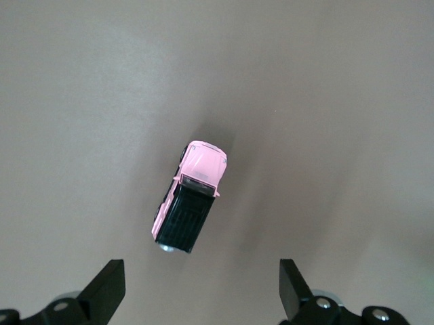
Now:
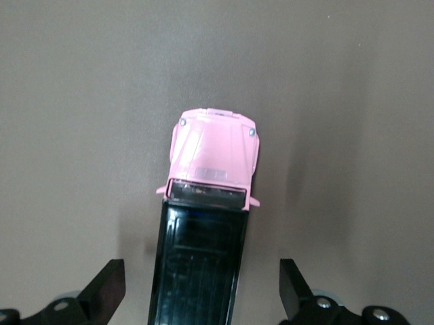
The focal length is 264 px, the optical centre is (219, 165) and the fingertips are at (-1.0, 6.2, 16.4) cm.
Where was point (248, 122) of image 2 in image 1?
[223, 155]
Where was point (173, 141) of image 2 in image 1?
[185, 152]
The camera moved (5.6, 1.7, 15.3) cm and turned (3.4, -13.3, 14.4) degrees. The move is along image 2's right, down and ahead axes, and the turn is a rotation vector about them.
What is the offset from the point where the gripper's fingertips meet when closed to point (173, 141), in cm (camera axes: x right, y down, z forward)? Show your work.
Match in image 1: (185, 152)
Lens distortion: small
Without the rotation = (185, 152) rotated by (-3.4, 13.3, -14.4) degrees = (246, 169)
Disparity in x = 246 - 173 = 73 px
Pixels from centre = 246 - 219 = 27 px
Depth = (focal length * move right - pixels from centre * move ahead) / disparity = (264 * 5.6 - 27 * 15.3) / 73 = (1478.4 - 413.1) / 73 = 1065.3 / 73 = 14.6 cm
Right of the camera = (x - centre x) * depth / focal length = (173 - 219) * 14.6 / 264 = -2.5 cm
Down from the camera = (y - centre y) * depth / focal length = (141 - 165) * 14.6 / 264 = -1.3 cm
From the fingertips = (right, down, depth) - fingertips = (-2.5, -1.3, 14.6) - (-1.0, 6.2, 16.4) = (-1.5, -7.5, -1.8) cm
Is that point where the fingertips would close? no
